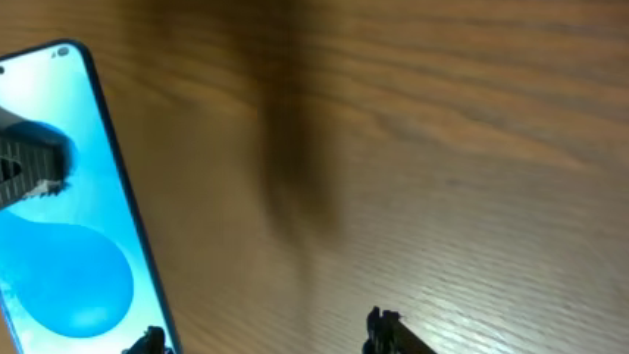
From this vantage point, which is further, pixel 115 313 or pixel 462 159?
pixel 462 159

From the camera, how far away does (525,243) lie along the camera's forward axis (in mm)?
234

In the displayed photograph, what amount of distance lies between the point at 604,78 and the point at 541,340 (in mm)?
118

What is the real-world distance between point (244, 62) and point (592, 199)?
0.210 m

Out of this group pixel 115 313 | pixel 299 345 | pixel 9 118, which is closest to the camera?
pixel 9 118

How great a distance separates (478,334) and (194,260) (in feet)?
0.658

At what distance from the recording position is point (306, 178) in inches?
11.63

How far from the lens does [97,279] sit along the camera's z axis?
0.202 m

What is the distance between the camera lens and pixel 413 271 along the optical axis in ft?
0.860

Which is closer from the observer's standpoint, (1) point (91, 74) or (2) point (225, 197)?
(1) point (91, 74)

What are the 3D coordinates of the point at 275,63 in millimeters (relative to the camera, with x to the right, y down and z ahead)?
(-26, -72, 304)

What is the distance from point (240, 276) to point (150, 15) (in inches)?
8.44

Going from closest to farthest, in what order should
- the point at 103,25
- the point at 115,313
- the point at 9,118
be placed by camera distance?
the point at 9,118
the point at 115,313
the point at 103,25

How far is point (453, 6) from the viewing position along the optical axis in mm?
247

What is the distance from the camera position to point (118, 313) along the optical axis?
205mm

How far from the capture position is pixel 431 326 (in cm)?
25.8

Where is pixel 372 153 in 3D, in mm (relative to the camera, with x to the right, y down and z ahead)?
(31, -13, 272)

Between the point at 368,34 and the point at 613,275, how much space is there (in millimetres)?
164

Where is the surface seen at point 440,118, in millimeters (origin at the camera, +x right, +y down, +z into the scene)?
(62, -29, 252)

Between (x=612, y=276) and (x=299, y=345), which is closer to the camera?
(x=612, y=276)

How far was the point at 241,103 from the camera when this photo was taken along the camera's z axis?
0.320 metres

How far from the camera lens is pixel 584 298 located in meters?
0.222

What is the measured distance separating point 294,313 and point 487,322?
0.378 ft
